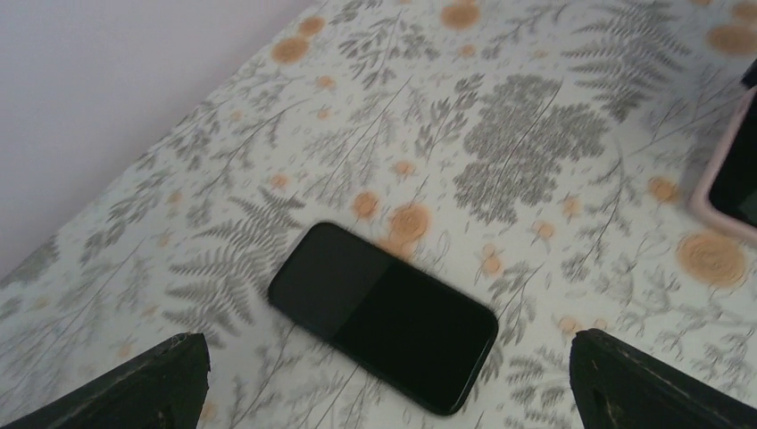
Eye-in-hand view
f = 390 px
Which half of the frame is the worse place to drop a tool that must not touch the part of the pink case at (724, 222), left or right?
Right.
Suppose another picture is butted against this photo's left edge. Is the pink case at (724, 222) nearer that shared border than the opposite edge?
No.
